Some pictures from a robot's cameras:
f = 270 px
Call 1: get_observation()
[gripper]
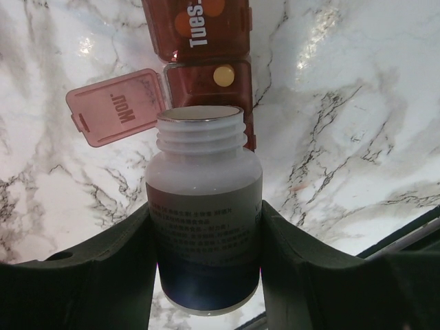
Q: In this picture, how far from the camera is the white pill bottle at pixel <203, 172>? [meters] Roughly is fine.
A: 0.10 meters
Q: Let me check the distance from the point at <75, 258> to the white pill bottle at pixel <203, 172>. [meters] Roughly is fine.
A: 0.05 meters
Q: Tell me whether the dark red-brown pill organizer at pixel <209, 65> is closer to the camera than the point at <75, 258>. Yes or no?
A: No
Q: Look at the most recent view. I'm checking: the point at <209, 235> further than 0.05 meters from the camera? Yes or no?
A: Yes
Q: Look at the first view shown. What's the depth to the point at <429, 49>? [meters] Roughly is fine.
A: 0.12 meters
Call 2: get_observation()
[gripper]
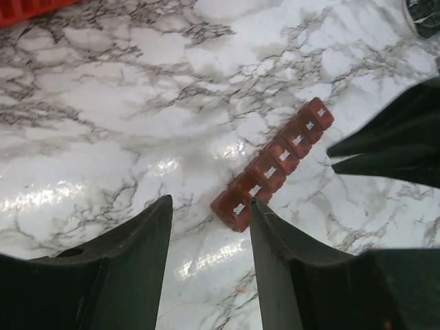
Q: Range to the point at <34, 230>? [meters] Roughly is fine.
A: 0.21 meters
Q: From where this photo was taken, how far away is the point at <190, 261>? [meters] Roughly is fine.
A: 0.26 meters
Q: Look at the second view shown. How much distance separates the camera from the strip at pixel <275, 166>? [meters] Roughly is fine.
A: 0.29 meters
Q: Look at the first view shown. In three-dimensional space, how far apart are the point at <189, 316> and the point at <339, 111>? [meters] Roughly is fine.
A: 0.35 meters
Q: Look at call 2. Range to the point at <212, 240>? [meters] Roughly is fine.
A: 0.27 meters
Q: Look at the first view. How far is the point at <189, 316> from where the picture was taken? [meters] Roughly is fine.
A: 0.38 meters
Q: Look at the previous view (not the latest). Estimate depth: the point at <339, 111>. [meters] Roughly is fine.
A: 0.14 meters
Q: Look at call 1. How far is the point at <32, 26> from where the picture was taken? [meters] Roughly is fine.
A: 0.13 meters
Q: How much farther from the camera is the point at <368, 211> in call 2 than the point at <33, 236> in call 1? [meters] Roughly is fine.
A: 0.11 meters
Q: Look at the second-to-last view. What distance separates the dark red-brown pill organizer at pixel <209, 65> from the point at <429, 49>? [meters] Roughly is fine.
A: 0.10 meters
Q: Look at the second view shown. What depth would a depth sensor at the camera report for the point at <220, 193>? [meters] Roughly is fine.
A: 0.28 meters
